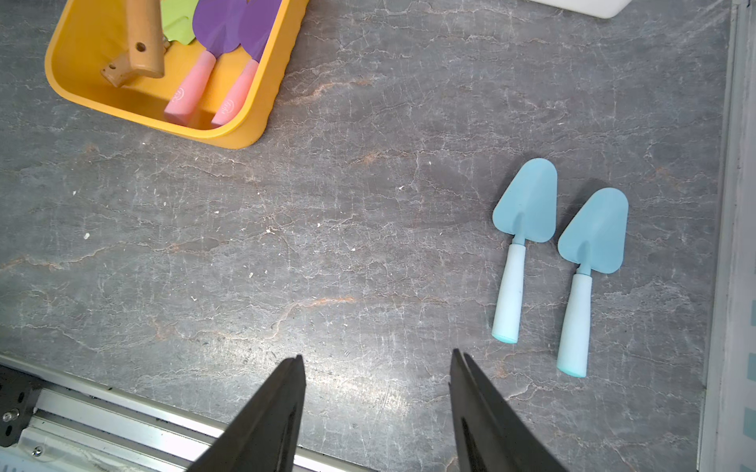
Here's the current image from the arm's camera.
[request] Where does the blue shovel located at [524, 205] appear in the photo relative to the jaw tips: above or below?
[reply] The blue shovel located at [524, 205] appears above the jaw tips in the photo.
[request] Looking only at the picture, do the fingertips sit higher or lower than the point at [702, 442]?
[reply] The fingertips are higher in the picture.
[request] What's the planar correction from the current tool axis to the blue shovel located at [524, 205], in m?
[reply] It's 0.180 m right and 0.030 m down in the gripper's frame.
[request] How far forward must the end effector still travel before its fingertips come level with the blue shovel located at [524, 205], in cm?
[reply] The blue shovel located at [524, 205]: 23.5 cm.
